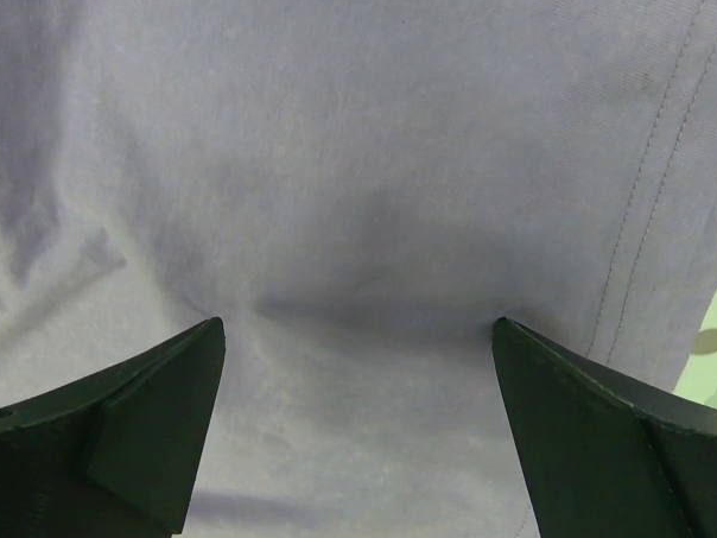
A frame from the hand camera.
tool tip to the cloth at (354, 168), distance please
approximately 4.9 centimeters
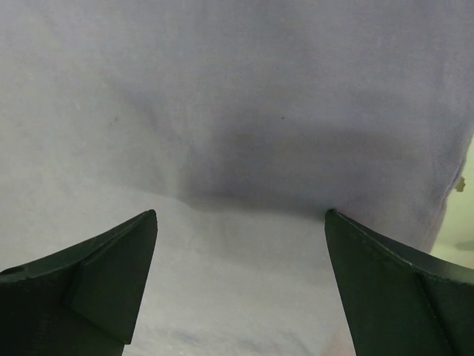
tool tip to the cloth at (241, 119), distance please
approximately 5.0 centimeters
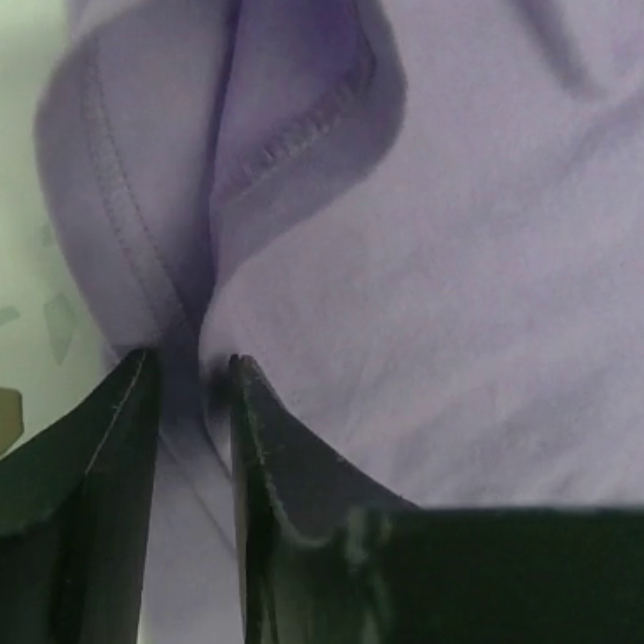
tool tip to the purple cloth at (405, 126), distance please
approximately 7.2 centimeters
